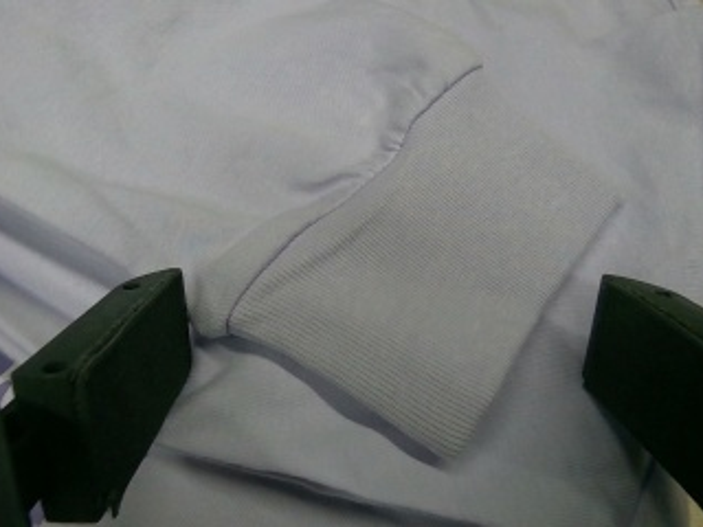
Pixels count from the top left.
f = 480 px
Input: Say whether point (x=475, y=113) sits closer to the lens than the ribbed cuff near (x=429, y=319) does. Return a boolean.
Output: False
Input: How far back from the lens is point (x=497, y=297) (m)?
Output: 0.098 m.
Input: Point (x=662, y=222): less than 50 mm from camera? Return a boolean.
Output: False
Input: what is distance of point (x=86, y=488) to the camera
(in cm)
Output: 6.0 cm.
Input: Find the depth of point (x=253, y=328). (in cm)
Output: 9.0 cm.
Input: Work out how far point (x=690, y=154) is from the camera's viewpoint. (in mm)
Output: 117 mm.
